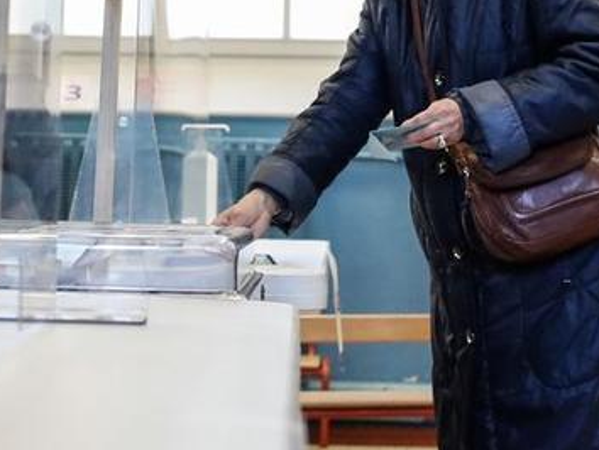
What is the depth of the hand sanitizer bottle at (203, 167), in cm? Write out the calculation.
Edges: (205, 123), (202, 224)
Actual size: about 25.0 cm
Size in pixels = sqrt((205 - 202)^2 + (224 - 123)^2) = 101 px
Focal length: about 1280 px
Depth = focal length * actual size / size in pixels = 1280 * 25.0 / 101 = 316.8 cm
